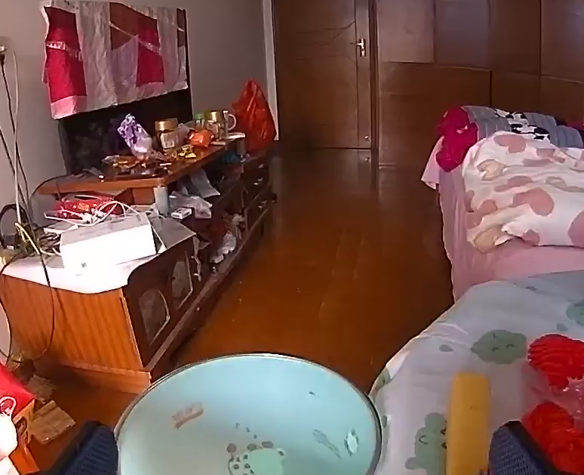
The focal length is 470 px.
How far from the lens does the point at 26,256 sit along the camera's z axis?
118.5cm

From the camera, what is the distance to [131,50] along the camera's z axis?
154.6 centimetres

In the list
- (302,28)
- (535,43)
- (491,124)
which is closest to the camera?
(491,124)

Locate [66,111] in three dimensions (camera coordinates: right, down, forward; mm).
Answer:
(-656, -385, 1219)

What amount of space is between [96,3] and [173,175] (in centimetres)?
66.6

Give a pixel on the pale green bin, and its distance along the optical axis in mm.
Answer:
(250, 465), 486 mm

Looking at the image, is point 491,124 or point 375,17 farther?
point 375,17

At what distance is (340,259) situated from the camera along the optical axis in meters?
2.041

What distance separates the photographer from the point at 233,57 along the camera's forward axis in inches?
127.63

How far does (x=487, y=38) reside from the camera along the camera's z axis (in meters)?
2.993

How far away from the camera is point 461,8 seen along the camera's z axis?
2962mm

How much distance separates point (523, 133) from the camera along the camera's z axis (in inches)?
66.75

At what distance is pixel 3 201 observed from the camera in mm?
1224

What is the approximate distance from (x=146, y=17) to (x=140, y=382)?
1.333 m

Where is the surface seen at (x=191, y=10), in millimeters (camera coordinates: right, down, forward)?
(-589, -1353, 2479)

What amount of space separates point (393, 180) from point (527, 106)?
121.7 centimetres

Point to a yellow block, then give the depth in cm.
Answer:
[468,427], 28.6 cm

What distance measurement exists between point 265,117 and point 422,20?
1744 mm

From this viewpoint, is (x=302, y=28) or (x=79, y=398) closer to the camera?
(x=79, y=398)
